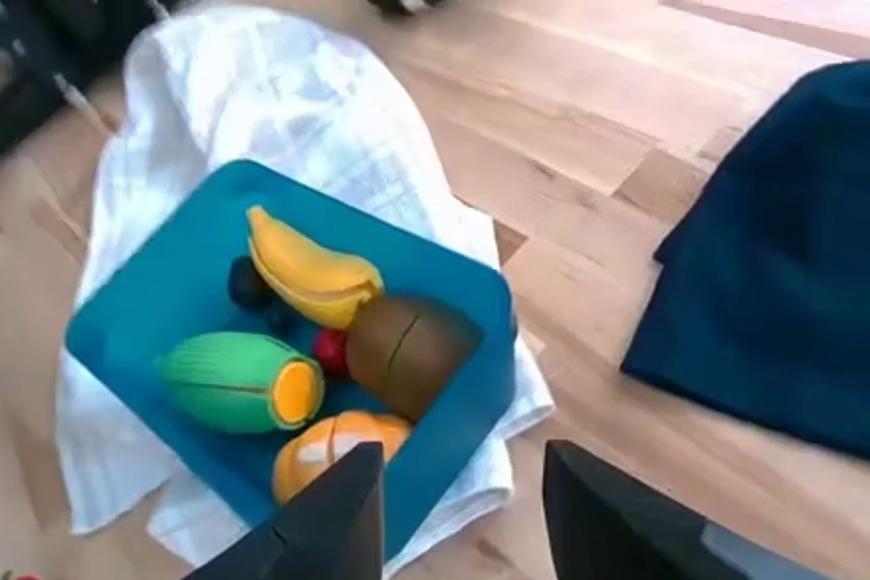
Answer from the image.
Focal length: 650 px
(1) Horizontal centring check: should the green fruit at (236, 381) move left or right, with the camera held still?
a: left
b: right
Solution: b
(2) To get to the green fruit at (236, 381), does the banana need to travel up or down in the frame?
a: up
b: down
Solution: b
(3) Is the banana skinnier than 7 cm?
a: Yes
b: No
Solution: a
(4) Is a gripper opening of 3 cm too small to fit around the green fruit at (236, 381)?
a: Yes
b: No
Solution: a
